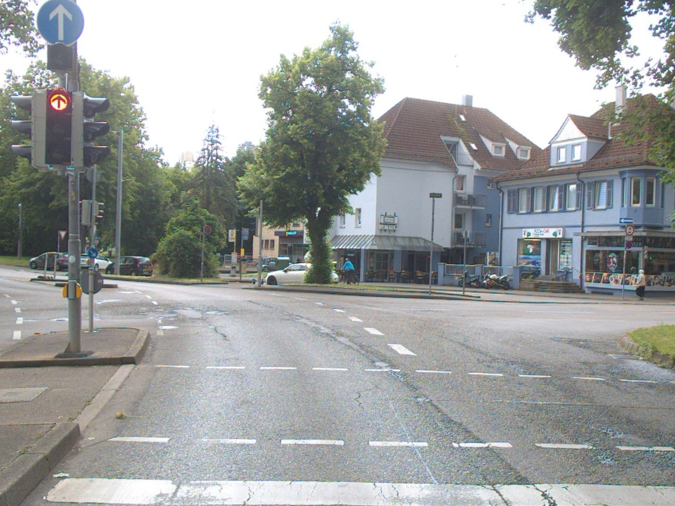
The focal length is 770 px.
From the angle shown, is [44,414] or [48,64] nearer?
[44,414]

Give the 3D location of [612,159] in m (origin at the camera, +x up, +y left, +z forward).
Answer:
(5.33, -16.49, 45.33)

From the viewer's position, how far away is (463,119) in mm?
64773

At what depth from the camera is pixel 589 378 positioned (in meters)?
10.2

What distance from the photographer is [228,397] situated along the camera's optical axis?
8.17 metres

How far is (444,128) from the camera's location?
62279mm

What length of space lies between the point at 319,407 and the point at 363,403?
53cm

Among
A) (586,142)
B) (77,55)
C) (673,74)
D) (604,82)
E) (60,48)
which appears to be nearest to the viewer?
(60,48)

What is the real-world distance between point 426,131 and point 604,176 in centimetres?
1850

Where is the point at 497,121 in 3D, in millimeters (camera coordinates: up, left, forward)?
(10908, -13957, 66223)

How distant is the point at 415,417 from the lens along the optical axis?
7.30 metres

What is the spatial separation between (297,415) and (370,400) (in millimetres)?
867

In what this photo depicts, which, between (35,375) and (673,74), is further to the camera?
(673,74)

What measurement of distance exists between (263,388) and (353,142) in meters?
26.1

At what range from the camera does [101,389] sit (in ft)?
27.8

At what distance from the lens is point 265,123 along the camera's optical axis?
3843 cm

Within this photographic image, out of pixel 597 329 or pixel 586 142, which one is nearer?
pixel 597 329

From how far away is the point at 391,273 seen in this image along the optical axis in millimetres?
55143

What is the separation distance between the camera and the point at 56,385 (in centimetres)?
870

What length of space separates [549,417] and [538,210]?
4547 centimetres

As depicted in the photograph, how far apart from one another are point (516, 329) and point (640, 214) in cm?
2846

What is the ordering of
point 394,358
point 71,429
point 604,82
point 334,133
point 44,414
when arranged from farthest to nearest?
point 334,133, point 604,82, point 394,358, point 44,414, point 71,429

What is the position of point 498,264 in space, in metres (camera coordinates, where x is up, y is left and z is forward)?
(-0.76, -11.27, 53.22)
